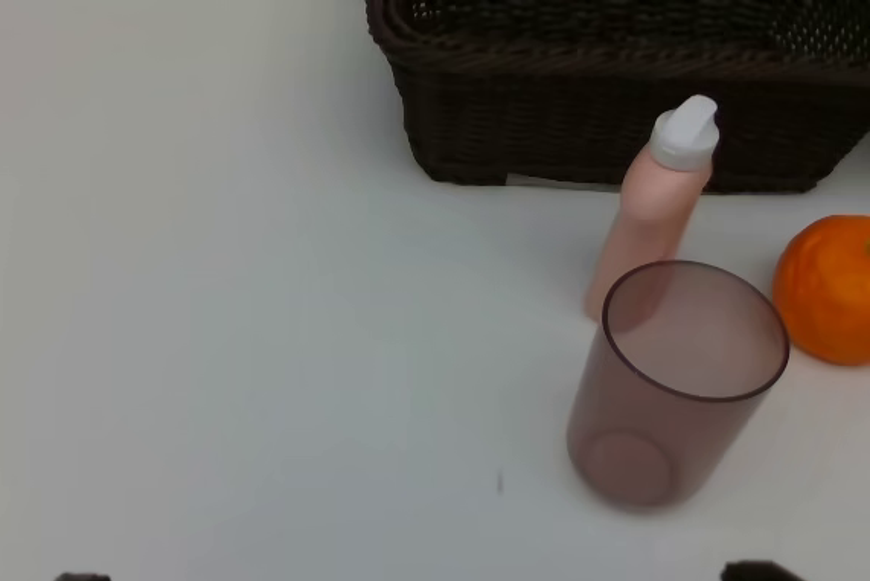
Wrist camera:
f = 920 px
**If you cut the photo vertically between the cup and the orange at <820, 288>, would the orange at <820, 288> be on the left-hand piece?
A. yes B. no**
B.

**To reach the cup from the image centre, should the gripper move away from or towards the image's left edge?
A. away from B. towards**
A.

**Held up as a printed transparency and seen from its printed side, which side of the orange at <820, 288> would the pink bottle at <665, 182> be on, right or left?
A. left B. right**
A.

